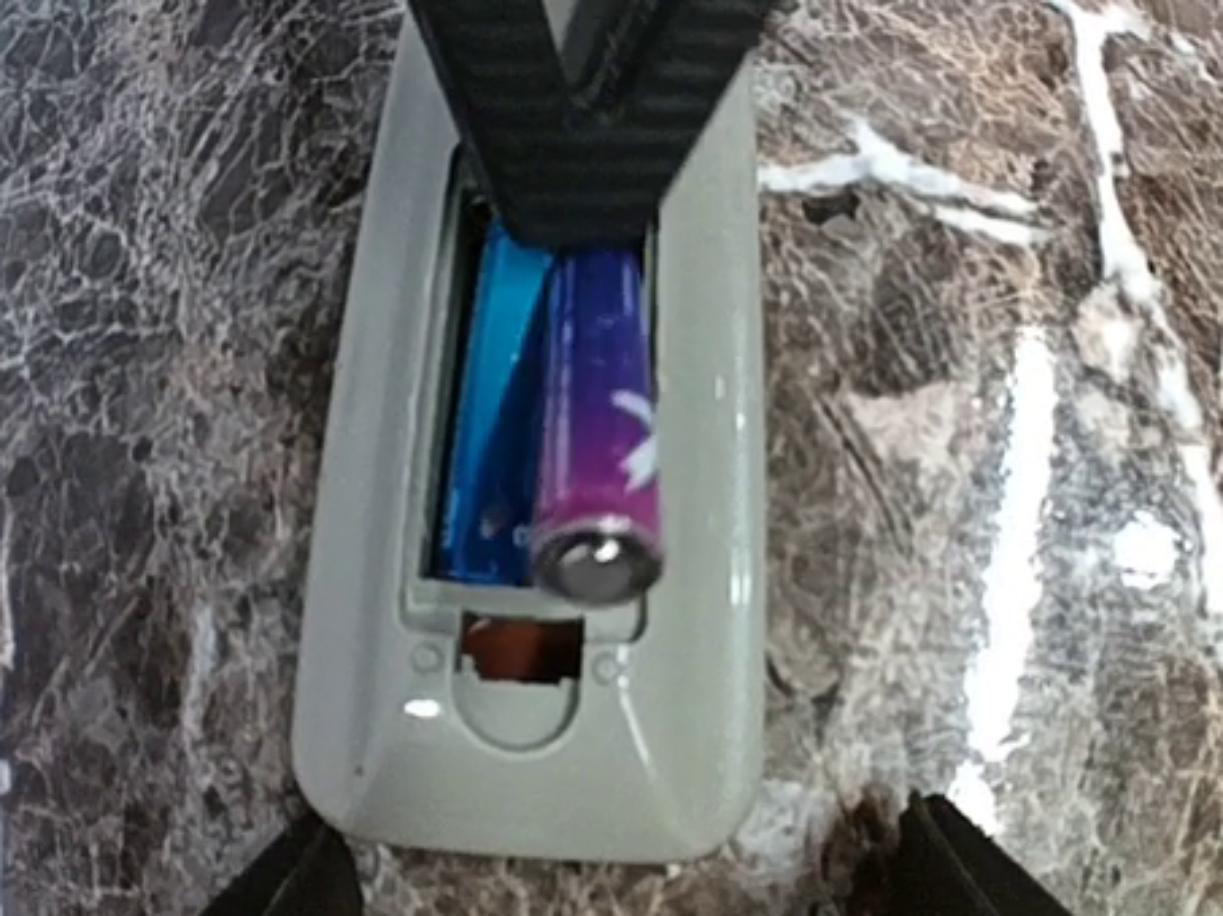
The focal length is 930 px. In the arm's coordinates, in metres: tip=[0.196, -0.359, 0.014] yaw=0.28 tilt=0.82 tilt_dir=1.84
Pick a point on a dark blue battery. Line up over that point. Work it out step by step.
Dark blue battery: pixel (495, 452)
Going straight down, the gripper lands at: (628, 854)
Offset right in the picture ~ -0.013 m
Offset up in the picture ~ 0.041 m
Picture right, in the arm's axes = (cos(yaw), sin(yaw)) = (cos(0.28), sin(0.28)) = (0.961, 0.276)
Picture up, in the arm's axes = (-sin(yaw), cos(yaw)) = (-0.276, 0.961)
Move = offset right * picture right + offset up * picture up = -0.013 * (0.961, 0.276) + 0.041 * (-0.276, 0.961) = (-0.024, 0.036) m
Goal = tip + move = (0.196, -0.359) + (-0.024, 0.036) = (0.172, -0.323) m
Length of the move = sqrt((-0.024)**2 + 0.036**2) = 0.043 m
Lined up already (within 0.02 m)? 0.043 >= 0.02, so no
